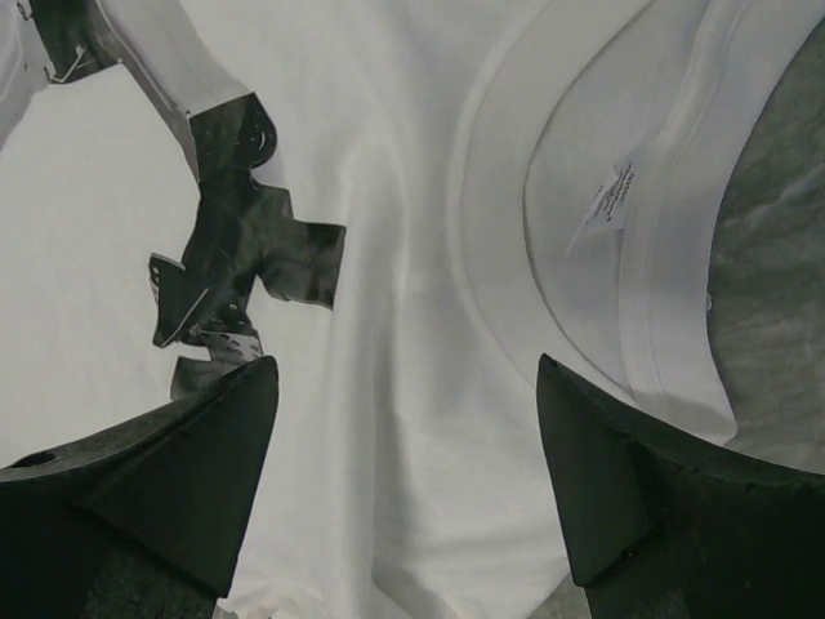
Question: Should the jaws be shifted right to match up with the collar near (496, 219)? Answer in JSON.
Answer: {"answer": true}

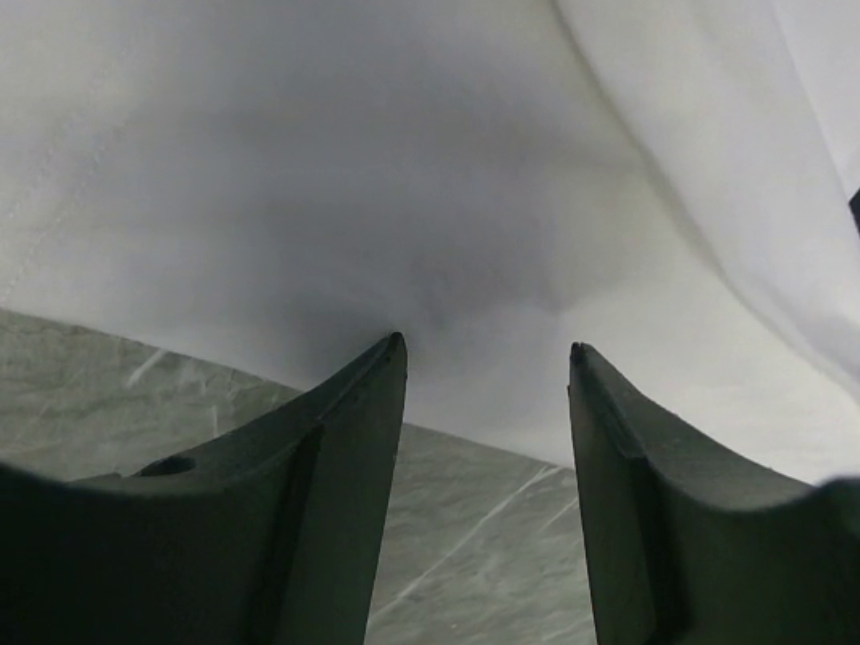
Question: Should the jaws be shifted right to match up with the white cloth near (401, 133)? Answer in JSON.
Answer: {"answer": false}

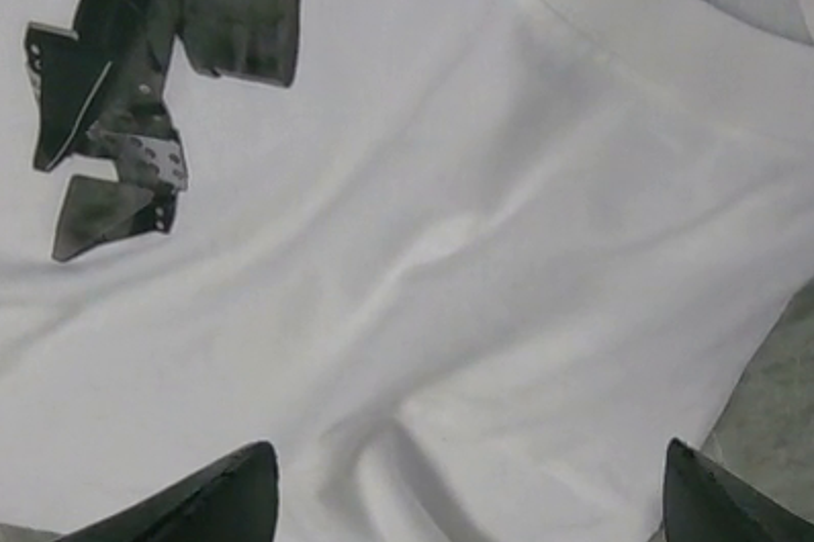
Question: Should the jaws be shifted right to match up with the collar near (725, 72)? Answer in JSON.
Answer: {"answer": true}

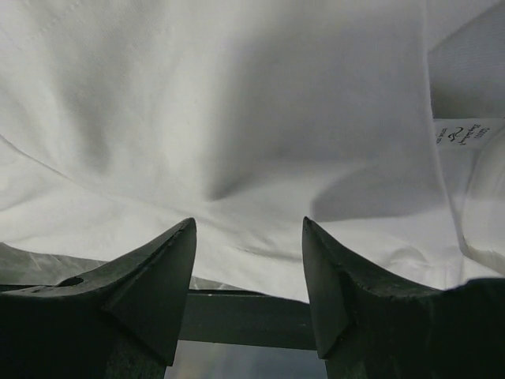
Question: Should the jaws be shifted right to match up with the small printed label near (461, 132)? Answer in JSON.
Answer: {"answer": true}

